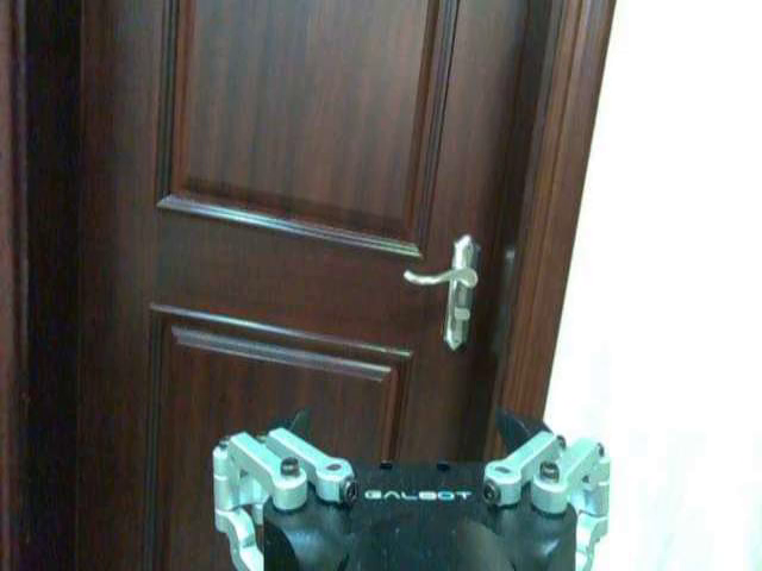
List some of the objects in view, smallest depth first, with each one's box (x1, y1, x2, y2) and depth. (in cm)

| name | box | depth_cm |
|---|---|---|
| silver door handle | [404, 234, 480, 351] | 58.3 |
| brown wooden door | [77, 0, 539, 570] | 60.0 |

